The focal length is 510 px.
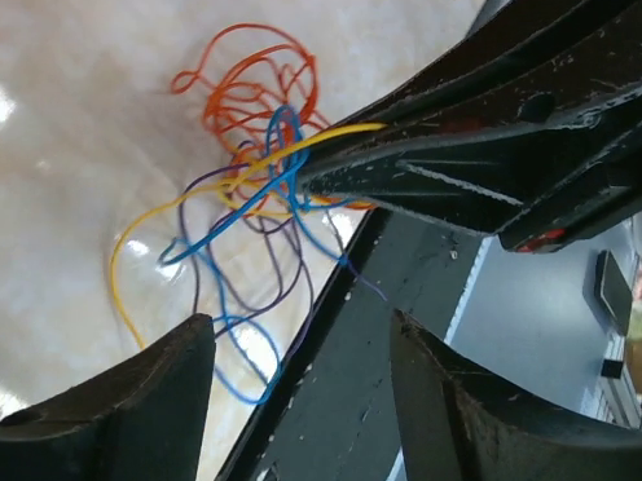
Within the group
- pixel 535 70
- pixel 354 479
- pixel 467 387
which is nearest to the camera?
pixel 467 387

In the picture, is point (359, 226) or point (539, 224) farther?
point (359, 226)

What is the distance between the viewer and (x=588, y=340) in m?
0.675

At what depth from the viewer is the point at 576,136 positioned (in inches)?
6.08

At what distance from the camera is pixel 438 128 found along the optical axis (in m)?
0.152

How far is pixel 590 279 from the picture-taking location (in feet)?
2.243

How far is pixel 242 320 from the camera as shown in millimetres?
266

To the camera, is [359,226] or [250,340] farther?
[359,226]

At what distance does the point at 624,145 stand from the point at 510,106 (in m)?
0.035

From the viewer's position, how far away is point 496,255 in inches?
18.84

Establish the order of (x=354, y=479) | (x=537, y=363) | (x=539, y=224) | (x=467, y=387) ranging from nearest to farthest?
(x=467, y=387), (x=539, y=224), (x=354, y=479), (x=537, y=363)

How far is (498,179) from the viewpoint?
0.174m

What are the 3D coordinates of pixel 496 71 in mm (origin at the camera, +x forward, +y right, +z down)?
(149, 50, -49)

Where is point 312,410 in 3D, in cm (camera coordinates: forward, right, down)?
(30.1, -0.5, 10.3)

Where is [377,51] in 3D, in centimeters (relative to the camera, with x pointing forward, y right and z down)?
(35.5, 3.8, -13.1)

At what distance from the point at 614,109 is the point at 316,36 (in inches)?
8.15

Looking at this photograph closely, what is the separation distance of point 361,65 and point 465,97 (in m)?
0.202

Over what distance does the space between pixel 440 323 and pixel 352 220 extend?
0.129 meters

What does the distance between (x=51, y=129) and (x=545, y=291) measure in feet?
1.714

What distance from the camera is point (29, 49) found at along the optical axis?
0.190 metres

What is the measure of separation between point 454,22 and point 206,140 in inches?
11.21

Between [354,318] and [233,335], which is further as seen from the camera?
[354,318]

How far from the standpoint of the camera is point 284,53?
0.290 meters
